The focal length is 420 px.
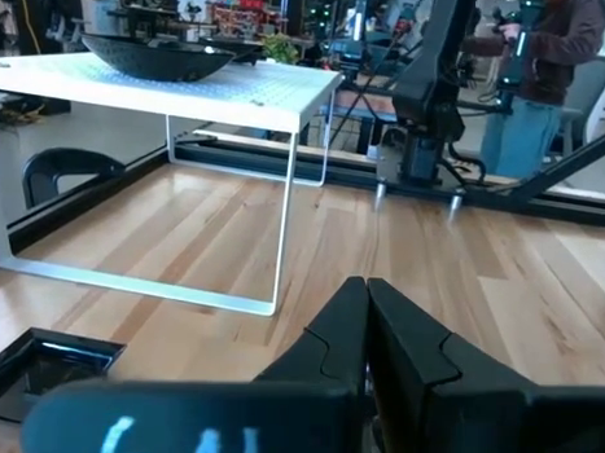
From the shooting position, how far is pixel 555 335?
0.332m

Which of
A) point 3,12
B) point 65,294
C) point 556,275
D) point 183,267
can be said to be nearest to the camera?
point 65,294

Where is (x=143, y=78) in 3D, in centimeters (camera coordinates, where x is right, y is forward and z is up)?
(-11.6, 31.4, 10.8)

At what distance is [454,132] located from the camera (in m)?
0.573

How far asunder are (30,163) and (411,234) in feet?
1.422

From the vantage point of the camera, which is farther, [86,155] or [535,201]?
[535,201]

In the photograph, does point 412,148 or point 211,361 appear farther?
point 412,148

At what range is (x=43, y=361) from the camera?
260 millimetres

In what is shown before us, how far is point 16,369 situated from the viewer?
25.0 cm

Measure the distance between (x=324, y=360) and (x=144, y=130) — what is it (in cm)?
394.1

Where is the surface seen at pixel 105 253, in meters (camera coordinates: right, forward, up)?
(-0.174, 0.385, -0.024)

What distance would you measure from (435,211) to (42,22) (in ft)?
17.525

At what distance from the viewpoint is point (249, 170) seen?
0.631 meters

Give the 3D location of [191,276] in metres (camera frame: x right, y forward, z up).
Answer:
(-0.094, 0.366, -0.043)

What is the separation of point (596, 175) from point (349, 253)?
10.855ft

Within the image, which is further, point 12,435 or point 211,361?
point 211,361

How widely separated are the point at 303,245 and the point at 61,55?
0.891 feet

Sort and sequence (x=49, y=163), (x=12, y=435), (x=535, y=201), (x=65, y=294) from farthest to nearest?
1. (x=535, y=201)
2. (x=49, y=163)
3. (x=65, y=294)
4. (x=12, y=435)

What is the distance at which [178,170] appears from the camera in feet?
1.980

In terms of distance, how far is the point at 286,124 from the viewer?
26.4 cm

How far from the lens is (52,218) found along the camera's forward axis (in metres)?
0.411

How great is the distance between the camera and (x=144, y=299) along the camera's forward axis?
1.082ft

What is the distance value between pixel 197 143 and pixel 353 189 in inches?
9.95
